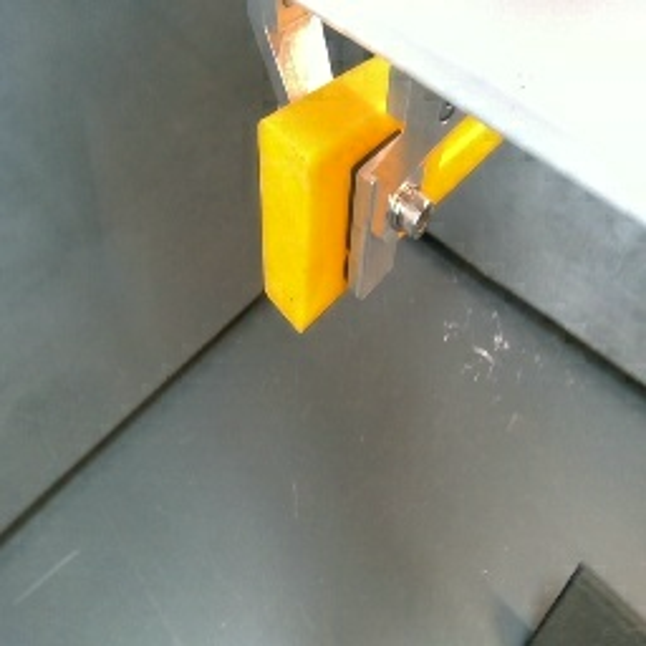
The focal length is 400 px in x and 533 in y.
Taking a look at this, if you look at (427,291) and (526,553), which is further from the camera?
(427,291)

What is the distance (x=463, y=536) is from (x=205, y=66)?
10.08 inches

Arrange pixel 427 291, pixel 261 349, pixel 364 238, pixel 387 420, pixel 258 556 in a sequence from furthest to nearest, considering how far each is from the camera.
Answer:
pixel 427 291, pixel 261 349, pixel 387 420, pixel 258 556, pixel 364 238

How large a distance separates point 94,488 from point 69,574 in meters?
0.033

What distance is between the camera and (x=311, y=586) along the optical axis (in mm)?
192

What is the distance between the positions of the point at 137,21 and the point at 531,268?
10.74 inches

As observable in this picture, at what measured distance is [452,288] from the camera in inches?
11.28

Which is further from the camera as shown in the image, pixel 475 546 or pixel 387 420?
pixel 387 420

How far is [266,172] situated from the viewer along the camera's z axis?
11.6cm

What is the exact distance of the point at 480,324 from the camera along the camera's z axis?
0.888 ft

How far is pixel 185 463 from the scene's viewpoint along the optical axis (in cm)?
22.1

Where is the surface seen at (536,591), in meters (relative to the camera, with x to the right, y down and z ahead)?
(0.108, 0.097, 0.191)

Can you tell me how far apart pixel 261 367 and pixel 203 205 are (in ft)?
0.279

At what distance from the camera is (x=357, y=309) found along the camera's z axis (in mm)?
276

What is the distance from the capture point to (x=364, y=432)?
231 mm

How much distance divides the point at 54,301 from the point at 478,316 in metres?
0.259

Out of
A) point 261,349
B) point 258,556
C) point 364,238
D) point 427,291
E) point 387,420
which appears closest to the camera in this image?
point 364,238

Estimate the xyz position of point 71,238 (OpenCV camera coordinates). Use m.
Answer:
(-0.130, -0.035, 0.210)

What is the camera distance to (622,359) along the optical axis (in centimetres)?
24.0

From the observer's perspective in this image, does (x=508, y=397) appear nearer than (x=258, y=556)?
No

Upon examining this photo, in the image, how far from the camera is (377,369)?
0.829 feet

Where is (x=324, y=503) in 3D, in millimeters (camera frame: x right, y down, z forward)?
(5, 71, 211)

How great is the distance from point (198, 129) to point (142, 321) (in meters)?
0.096
